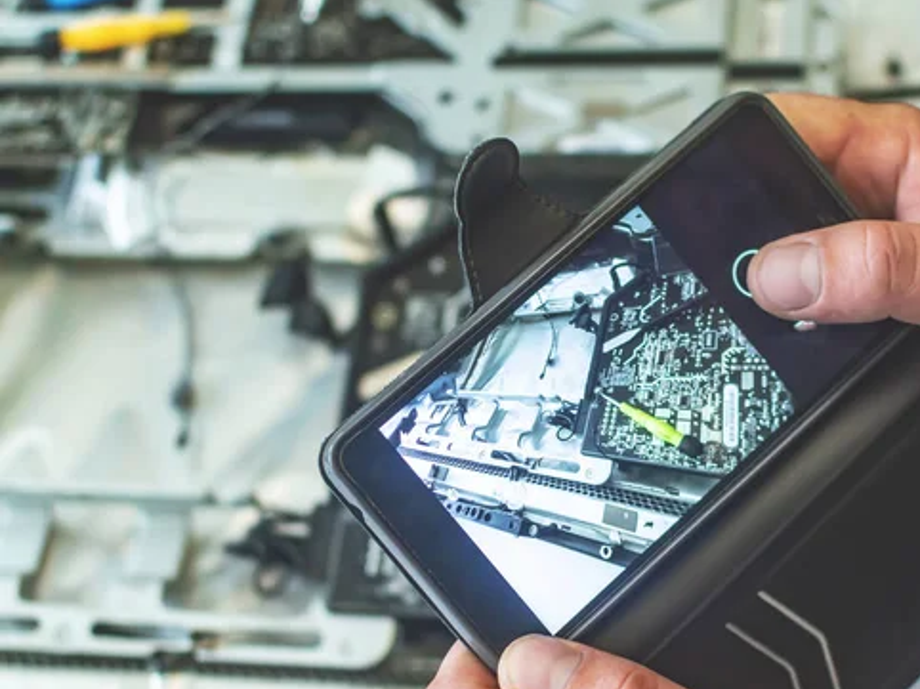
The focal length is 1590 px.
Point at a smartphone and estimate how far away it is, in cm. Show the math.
Pixel: (604, 392)
Edges: (420, 586), (821, 168)
Span in pixels = √((821 - 420)² + (586 - 168)²) = 579 px
Actual span ≈ 13.5 cm
Distance from the camera = focal length · actual span / span in pixels = 1590 · 13.5 / 579 = 37.1 cm
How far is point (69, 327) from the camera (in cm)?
55.1
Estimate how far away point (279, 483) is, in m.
0.507
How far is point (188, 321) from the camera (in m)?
0.544
